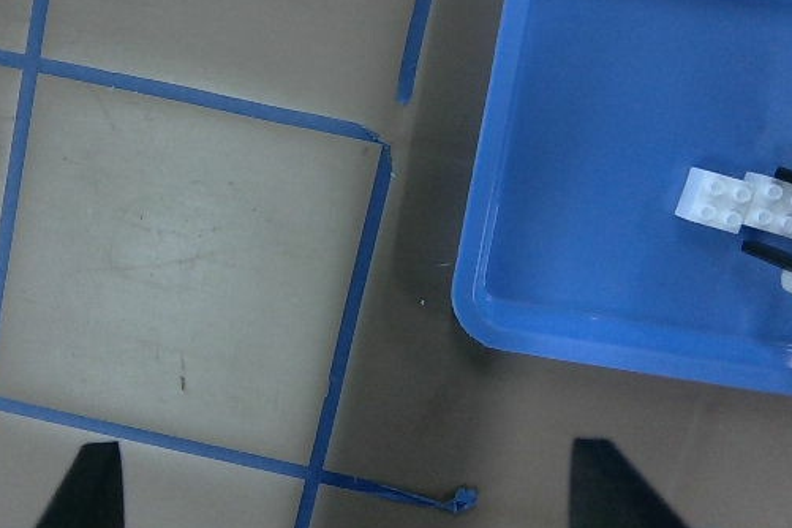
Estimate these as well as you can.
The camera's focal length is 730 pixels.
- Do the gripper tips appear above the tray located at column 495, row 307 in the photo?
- No.
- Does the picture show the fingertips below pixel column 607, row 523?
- No.
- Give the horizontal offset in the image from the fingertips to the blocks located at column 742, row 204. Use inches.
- Right 10.3 inches.
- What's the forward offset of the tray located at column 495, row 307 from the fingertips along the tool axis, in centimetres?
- 30.9 centimetres.
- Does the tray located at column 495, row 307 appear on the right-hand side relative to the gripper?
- Yes.
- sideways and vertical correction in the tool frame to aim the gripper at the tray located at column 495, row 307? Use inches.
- Right 4.7 inches, down 2.2 inches.
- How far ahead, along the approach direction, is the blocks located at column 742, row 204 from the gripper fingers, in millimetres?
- 287 millimetres.
